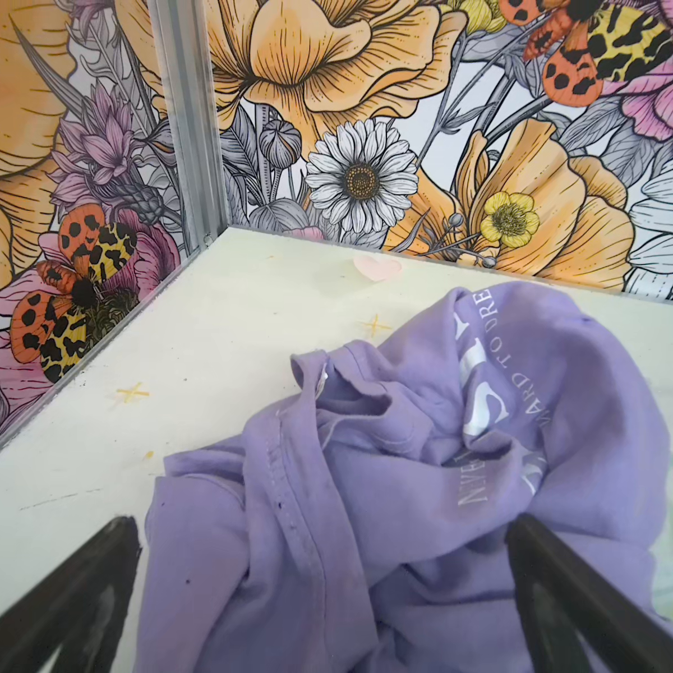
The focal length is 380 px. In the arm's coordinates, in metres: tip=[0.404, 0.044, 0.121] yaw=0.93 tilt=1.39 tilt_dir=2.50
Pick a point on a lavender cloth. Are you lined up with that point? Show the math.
Lavender cloth: at (328, 526)
Spot straight below the gripper: (315, 615)
Gap right in the image ≈ 0.004 m
Gap up in the image ≈ 0.022 m
Image right, in the arm's axes = (cos(yaw), sin(yaw)) = (cos(0.93), sin(0.93)) = (0.598, 0.802)
Image up, in the arm's axes = (-sin(yaw), cos(yaw)) = (-0.802, 0.598)
Move = gap right × image right + gap up × image up = 0.004 × (0.598, 0.802) + 0.022 × (-0.802, 0.598) = (-0.015, 0.016) m
Target = tip + move = (0.404, 0.044) + (-0.015, 0.016) = (0.389, 0.060) m
Distance to move = √((-0.015)² + 0.016²) = 0.022 m
Lined up (within 0.02 m)? 0.022 ≥ 0.02, so no
